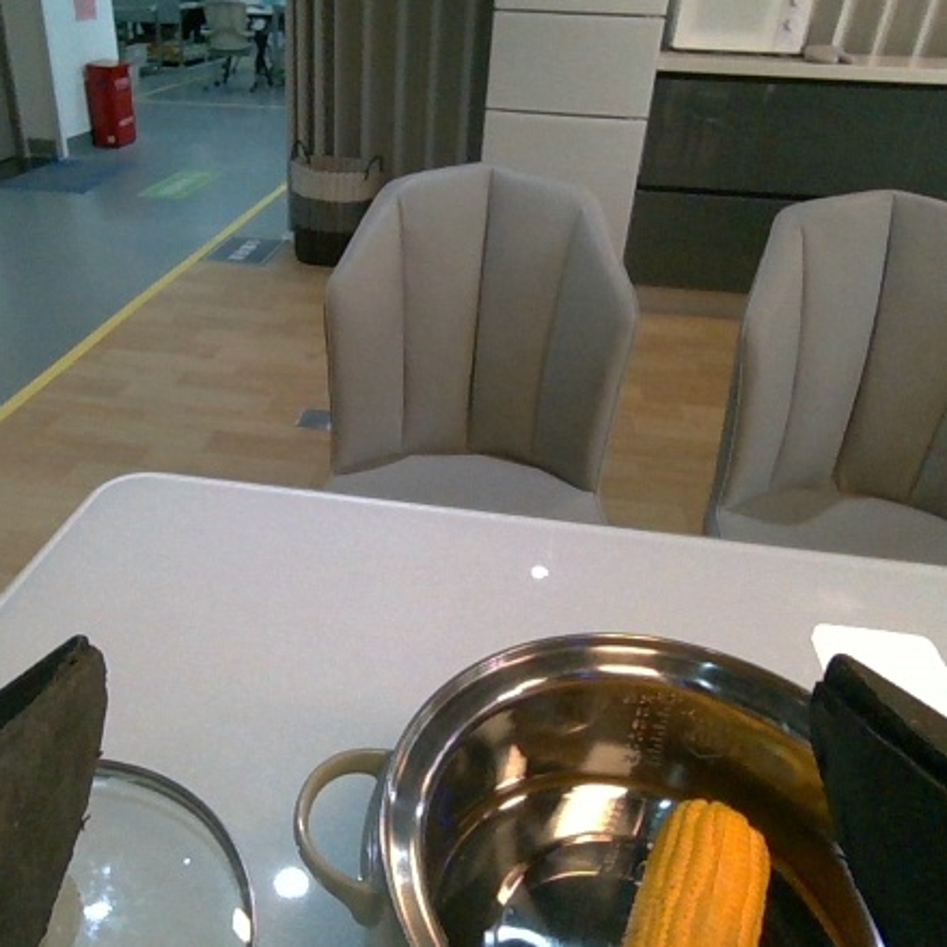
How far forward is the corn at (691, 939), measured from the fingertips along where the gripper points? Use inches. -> 4.4 in
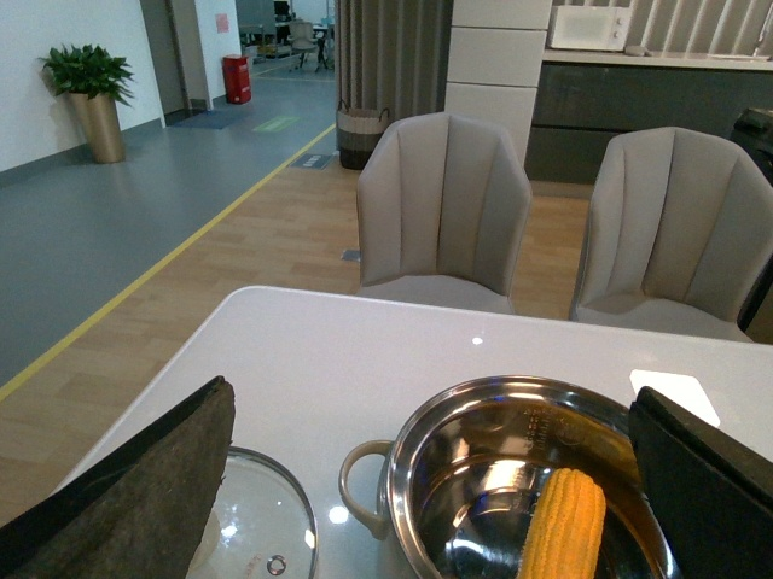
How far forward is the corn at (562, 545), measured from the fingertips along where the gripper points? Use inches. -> 3.9 in
